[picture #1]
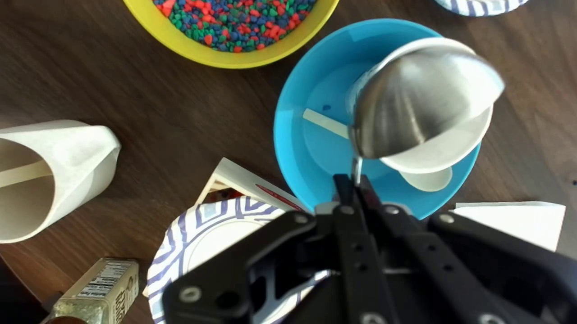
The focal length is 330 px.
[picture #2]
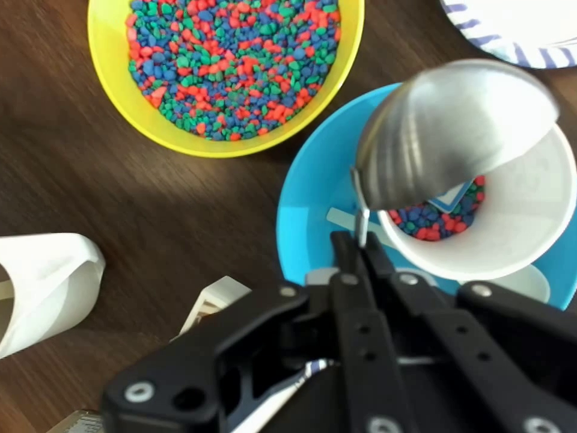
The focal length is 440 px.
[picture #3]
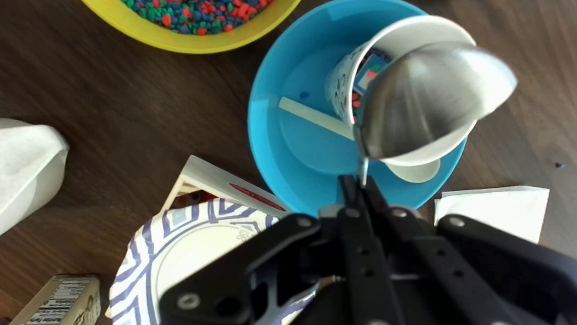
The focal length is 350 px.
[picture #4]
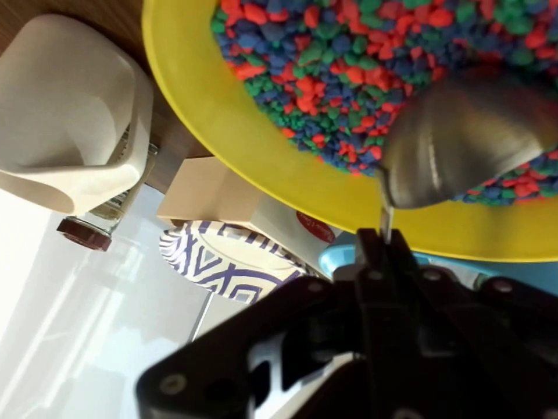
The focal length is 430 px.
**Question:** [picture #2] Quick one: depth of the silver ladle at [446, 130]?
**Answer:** ~129 mm

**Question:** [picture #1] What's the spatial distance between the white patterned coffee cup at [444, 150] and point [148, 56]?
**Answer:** ~269 mm

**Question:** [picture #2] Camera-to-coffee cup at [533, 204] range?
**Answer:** ~225 mm

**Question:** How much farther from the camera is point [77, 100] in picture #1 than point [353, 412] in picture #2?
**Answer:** 241 mm

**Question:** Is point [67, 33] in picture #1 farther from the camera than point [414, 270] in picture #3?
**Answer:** yes

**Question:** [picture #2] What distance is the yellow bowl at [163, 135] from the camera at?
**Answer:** ~282 mm

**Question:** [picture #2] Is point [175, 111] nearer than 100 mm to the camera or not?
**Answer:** no

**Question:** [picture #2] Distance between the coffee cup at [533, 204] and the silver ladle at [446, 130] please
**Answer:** ~125 mm

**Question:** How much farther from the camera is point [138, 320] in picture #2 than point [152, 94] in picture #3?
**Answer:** 56 mm

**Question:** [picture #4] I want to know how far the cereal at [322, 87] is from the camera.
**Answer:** ~177 mm

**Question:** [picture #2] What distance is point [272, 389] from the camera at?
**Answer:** ~117 mm

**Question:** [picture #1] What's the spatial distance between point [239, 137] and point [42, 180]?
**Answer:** ~172 mm

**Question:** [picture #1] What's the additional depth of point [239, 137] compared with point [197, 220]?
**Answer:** ~60 mm

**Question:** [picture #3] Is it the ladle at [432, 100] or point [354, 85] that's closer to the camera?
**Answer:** the ladle at [432, 100]

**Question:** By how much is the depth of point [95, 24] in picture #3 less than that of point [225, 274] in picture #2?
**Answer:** 65 mm

